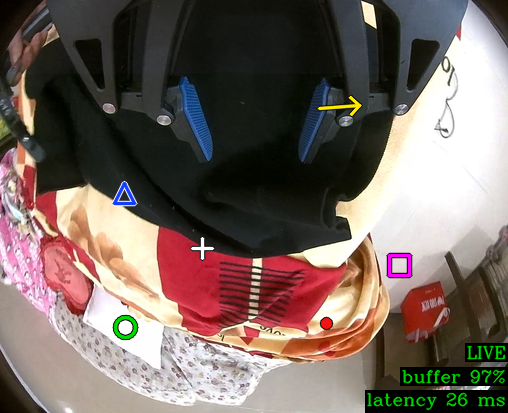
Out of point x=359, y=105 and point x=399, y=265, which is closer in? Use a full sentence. In this photo, of point x=359, y=105 and point x=399, y=265, the one closer to the camera is point x=359, y=105.
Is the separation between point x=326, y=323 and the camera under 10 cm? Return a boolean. False
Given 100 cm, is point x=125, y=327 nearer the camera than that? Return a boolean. True
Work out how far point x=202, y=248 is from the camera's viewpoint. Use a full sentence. Point x=202, y=248 sits 23.6 cm from the camera.
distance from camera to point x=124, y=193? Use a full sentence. Point x=124, y=193 is at a depth of 16.3 cm.
